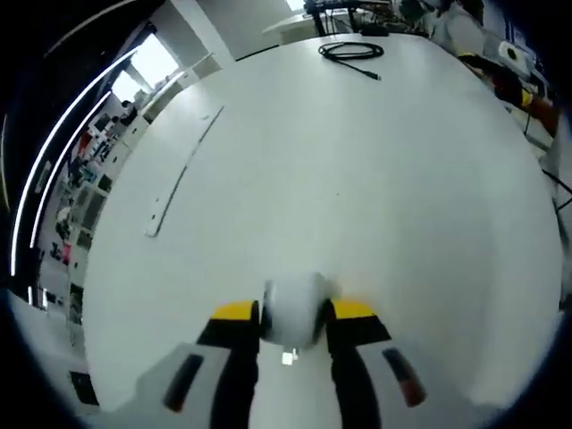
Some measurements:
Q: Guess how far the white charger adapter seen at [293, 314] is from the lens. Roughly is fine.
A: Maybe 3 inches.
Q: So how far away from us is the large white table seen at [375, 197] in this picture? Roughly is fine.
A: That's 6 inches.
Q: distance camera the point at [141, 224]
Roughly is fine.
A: About 11 inches from the camera.
